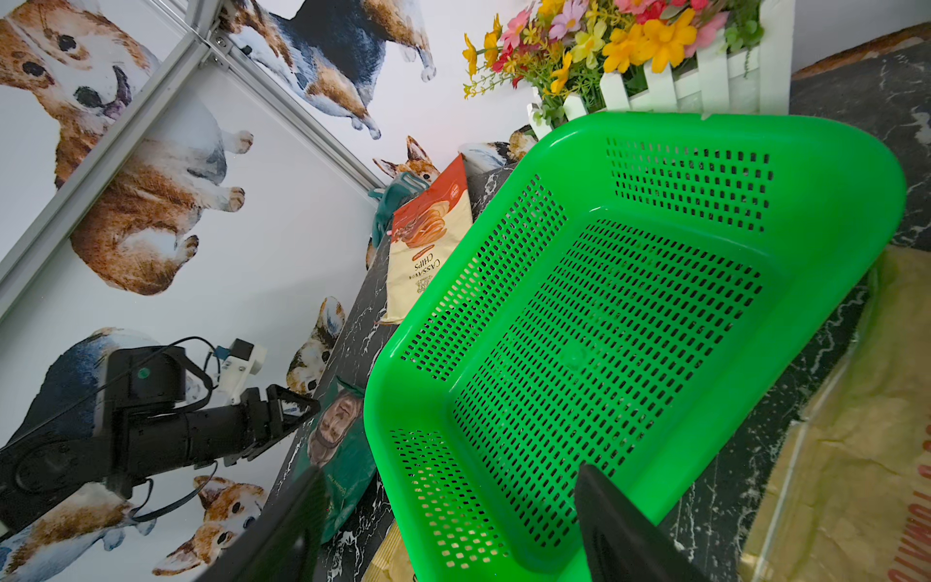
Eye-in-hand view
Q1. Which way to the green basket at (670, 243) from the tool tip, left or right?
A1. right

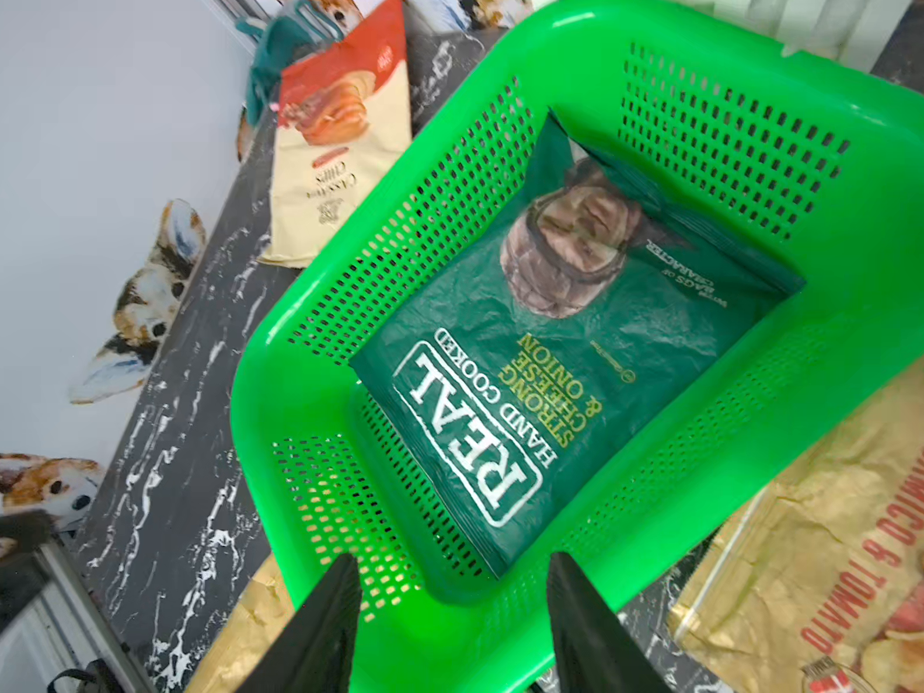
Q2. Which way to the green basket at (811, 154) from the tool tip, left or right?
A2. right

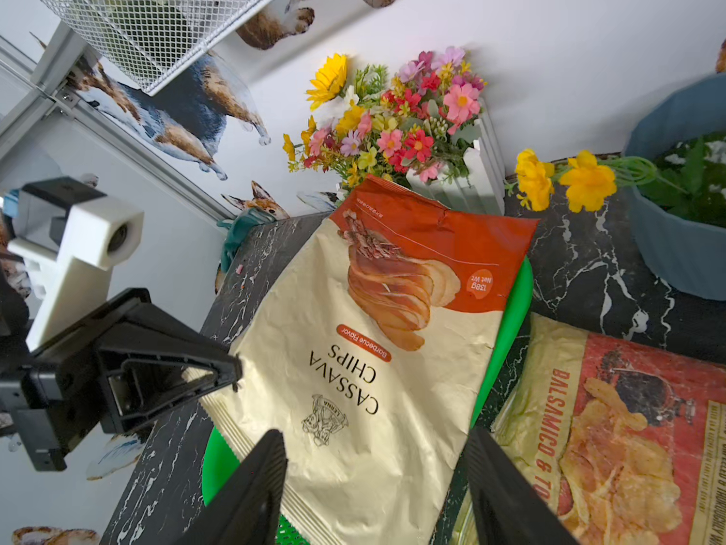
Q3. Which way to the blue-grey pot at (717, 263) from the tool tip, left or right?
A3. right

